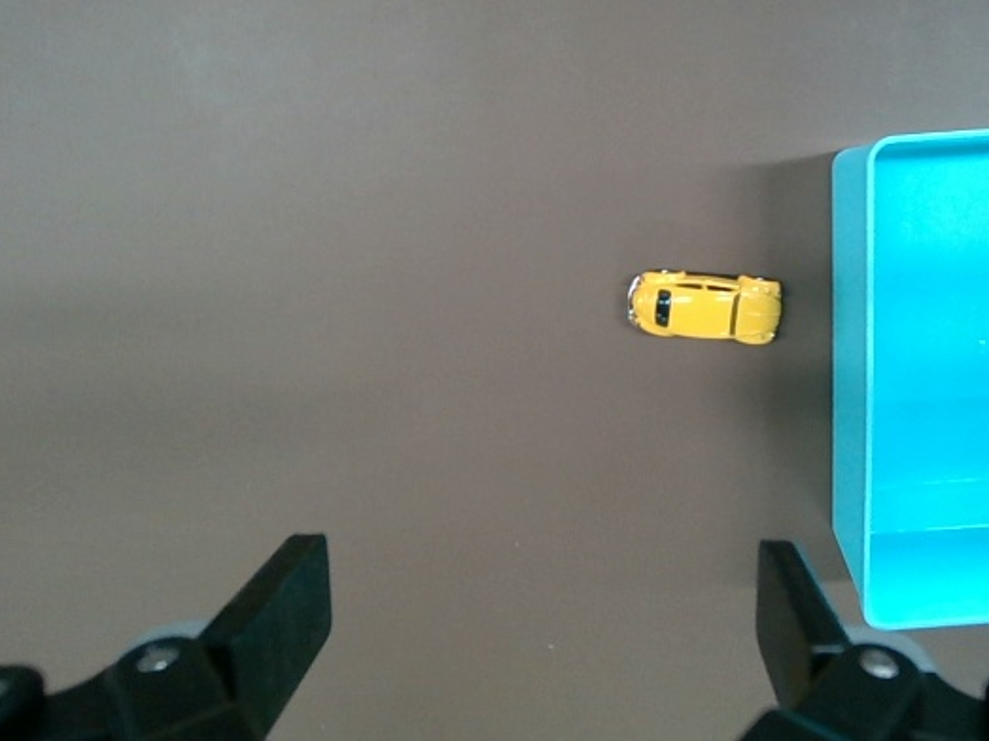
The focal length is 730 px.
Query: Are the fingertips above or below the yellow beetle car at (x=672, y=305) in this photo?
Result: In the photo, the fingertips are below the yellow beetle car at (x=672, y=305).
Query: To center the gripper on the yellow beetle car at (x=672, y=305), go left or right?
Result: For the yellow beetle car at (x=672, y=305), it's right.
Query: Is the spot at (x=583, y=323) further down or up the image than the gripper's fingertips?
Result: The spot at (x=583, y=323) is further up in the image.
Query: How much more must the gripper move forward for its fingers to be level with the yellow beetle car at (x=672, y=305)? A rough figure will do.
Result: That'd be 35 cm.
